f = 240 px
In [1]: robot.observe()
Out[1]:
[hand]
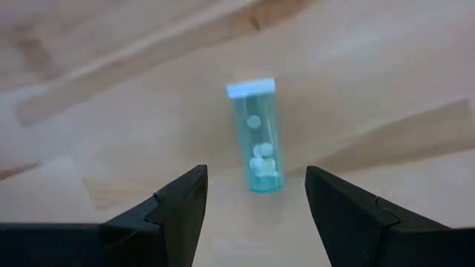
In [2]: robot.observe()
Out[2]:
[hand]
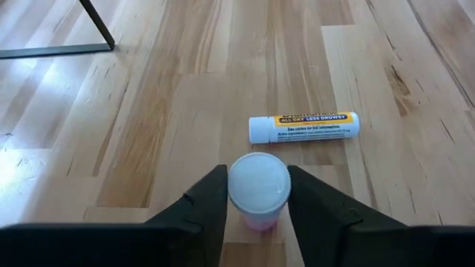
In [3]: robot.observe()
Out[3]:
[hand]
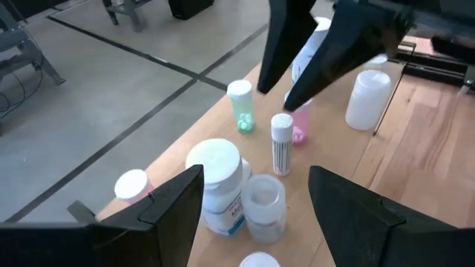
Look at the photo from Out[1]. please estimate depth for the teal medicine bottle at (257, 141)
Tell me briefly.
Approximately 147 millimeters.
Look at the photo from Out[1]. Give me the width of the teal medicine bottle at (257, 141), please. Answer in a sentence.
It's about 25 millimeters across.
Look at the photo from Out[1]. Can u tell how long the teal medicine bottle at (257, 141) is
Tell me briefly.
68 millimeters, roughly.
